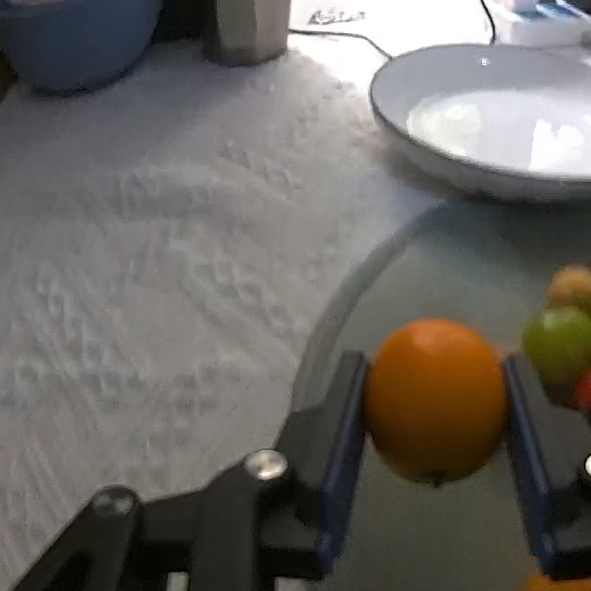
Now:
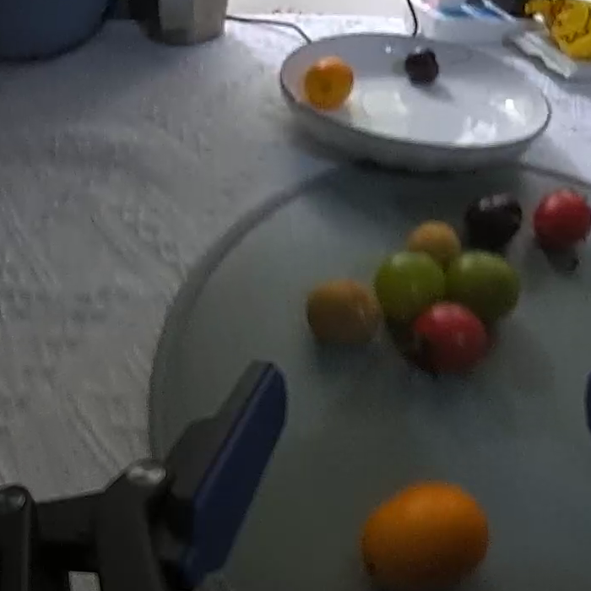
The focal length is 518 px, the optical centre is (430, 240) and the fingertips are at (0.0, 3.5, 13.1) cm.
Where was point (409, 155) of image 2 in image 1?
[529, 188]
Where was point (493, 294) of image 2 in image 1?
out of view
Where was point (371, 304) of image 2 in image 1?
[524, 369]
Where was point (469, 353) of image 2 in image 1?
out of view
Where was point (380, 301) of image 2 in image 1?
[534, 366]
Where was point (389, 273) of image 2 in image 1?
[541, 334]
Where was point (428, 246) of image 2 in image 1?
[575, 299]
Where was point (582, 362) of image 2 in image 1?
out of view
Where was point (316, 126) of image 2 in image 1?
[420, 157]
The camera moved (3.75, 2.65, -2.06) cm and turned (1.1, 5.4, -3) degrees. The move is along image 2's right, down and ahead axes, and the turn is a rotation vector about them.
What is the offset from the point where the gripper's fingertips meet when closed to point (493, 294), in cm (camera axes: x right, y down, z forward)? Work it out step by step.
Same point in image 1: out of view, so can't triangulate
Depth by eye ≈ 20.7 cm
Right of the camera = (x - centre x) · depth / focal length = (493 - 430) · 20.7 / 518 = 2.5 cm
Down from the camera = (y - centre y) · depth / focal length = (294 - 240) · 20.7 / 518 = 2.2 cm
Offset = (right, down, depth) - fingertips = (2.5, 2.2, 20.7) - (0.0, 3.5, 13.1) = (2.5, -1.3, 7.6) cm
Between the fingers? no
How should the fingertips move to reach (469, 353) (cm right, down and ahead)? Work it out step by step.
Same point in image 1: out of view, so can't triangulate
Depth by eye ≈ 18.8 cm
Right of the camera = (x - centre x) · depth / focal length = (469 - 430) · 18.8 / 518 = 1.4 cm
Down from the camera = (y - centre y) · depth / focal length = (353 - 240) · 18.8 / 518 = 4.1 cm
Offset = (right, down, depth) - fingertips = (1.4, 4.1, 18.8) - (0.0, 3.5, 13.1) = (1.4, 0.6, 5.7) cm
Between the fingers? no
